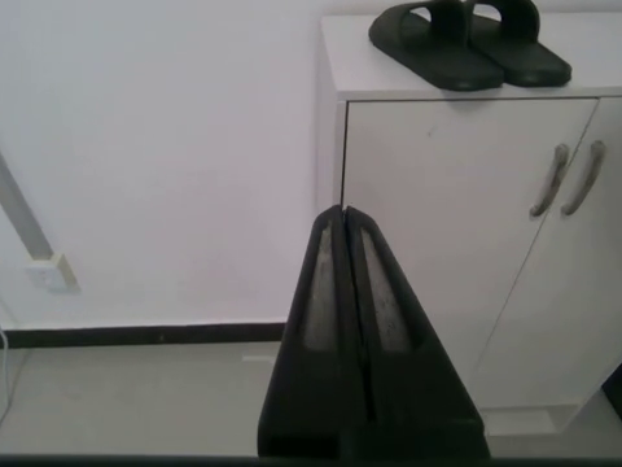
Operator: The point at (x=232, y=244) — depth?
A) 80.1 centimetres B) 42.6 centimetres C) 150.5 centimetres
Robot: A
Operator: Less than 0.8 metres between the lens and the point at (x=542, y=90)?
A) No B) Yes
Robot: B
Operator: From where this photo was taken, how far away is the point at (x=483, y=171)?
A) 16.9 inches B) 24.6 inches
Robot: A
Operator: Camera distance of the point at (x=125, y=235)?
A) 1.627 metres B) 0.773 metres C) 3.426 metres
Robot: B
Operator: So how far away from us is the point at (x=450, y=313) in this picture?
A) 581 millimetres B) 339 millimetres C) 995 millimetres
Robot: A
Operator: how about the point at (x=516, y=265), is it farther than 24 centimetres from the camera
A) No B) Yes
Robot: B
